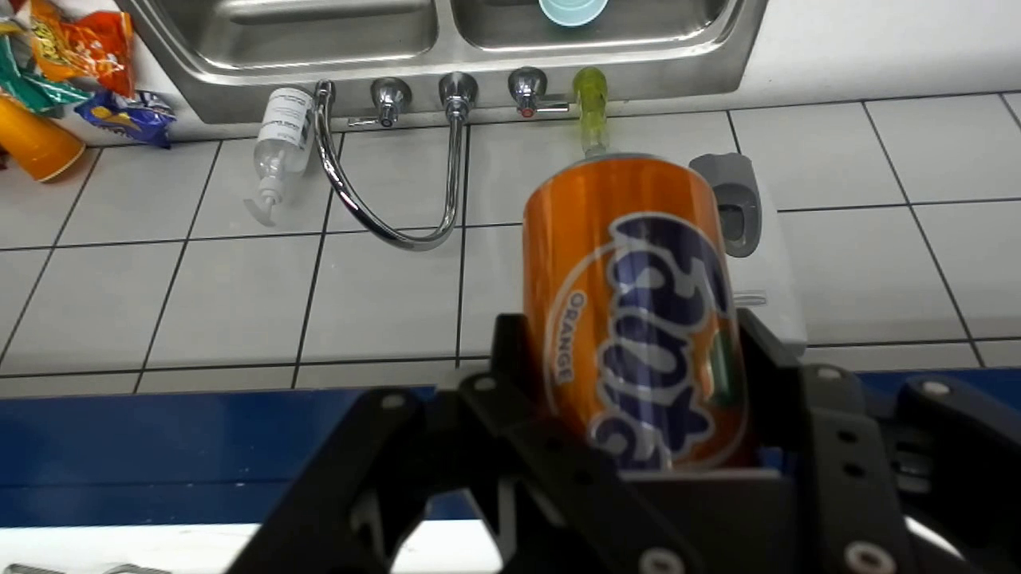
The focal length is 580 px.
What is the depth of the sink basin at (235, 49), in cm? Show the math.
Real size ≈ 83.3 cm
Opposite edges: (159, 62), (746, 62)
Size in the image = 746 − 159 = 587 px
Distance = focal length × real size / size in the image = 580 × 83.3 / 587 = 82.3 cm
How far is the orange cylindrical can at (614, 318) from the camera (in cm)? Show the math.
Real size ≈ 5.0 cm
Opposite edges: (528, 331), (732, 302)
Size in the image = √((732 − 528)² + (331 − 302)²) = 206 px
Distance = focal length × real size / size in the image = 580 × 5.0 / 206 = 14.1 cm
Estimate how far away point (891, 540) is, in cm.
7.2
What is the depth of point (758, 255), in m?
0.67
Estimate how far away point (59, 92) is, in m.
0.80
